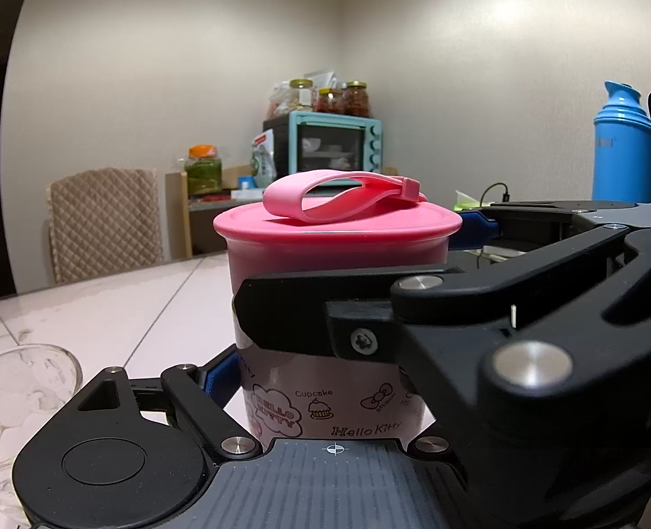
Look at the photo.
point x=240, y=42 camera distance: 44.2 inches
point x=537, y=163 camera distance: 32.6 inches
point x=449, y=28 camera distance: 37.0 inches
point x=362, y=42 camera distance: 50.7 inches
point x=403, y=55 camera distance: 44.5 inches
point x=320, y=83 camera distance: 48.8 inches
